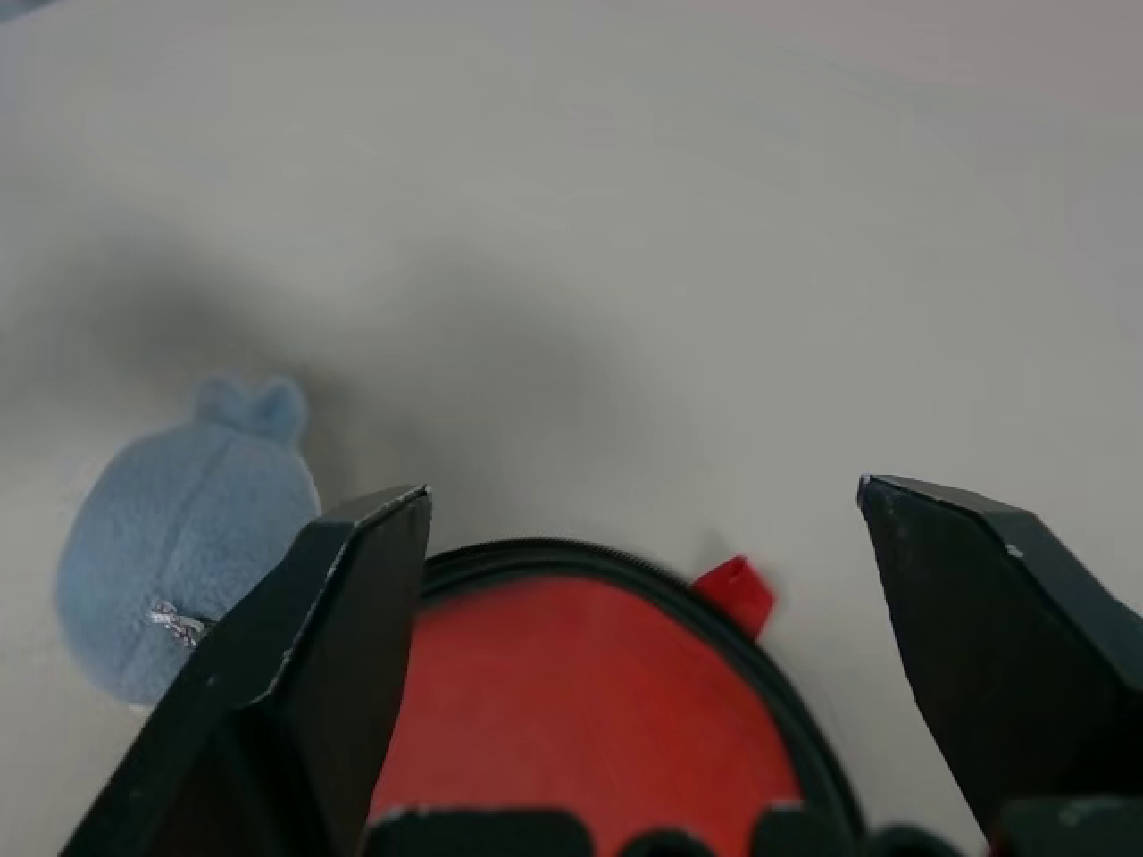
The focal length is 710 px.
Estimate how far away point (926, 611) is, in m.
0.084
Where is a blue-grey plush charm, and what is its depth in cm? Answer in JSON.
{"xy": [197, 509], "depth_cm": 18.8}
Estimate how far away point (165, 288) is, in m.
0.331
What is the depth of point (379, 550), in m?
0.080
